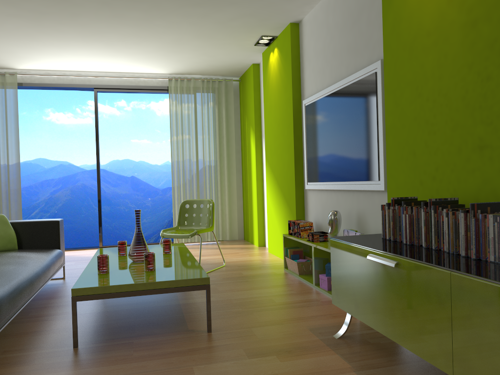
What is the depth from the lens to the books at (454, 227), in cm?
201.7
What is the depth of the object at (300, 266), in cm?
435.9
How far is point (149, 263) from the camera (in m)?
2.946
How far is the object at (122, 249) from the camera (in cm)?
367.4
